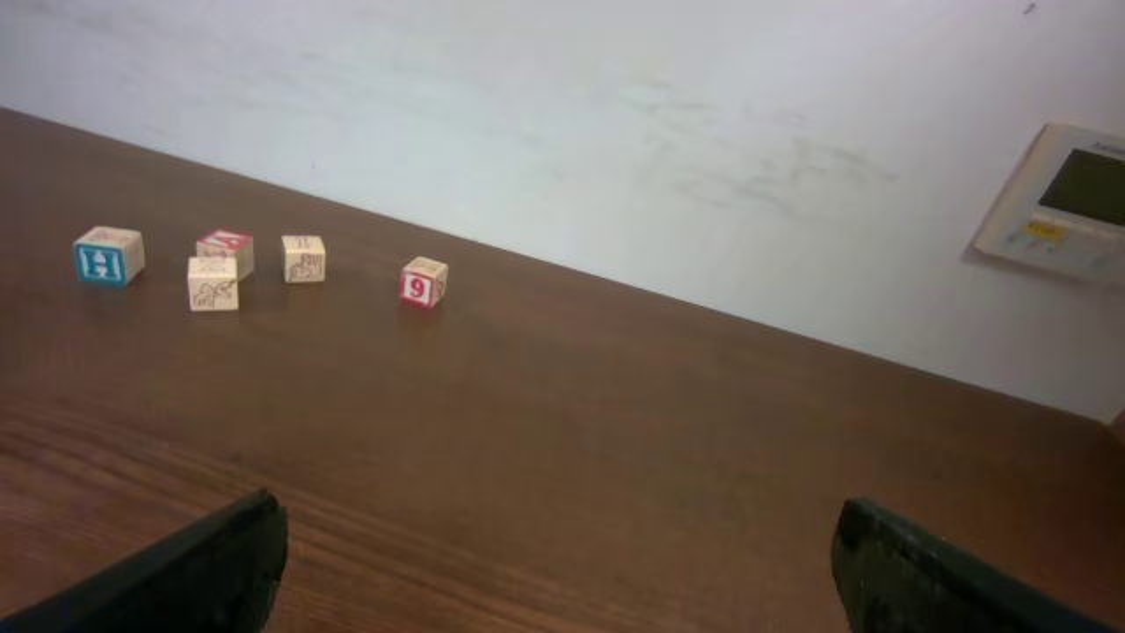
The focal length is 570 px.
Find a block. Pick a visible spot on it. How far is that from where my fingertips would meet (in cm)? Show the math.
Where the fingertips would meet: at (556, 524), depth ≈ 9.5 cm
Block: at (111, 247), depth ≈ 40.3 cm
Ahead = object depth - fingertip depth = 40.3 - 9.5 = 30.8 cm
Right of the fingertips ≈ -31.8 cm
Down from the fingertips ≈ -8.3 cm
Total distance = sqrt(ahead^2 + right^2 + down^2) = sqrt(30.8^2 + (-31.8)^2 + (-8.3)^2) = 45.0 cm
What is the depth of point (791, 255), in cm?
59.2
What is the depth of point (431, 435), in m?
0.358
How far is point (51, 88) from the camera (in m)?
0.640
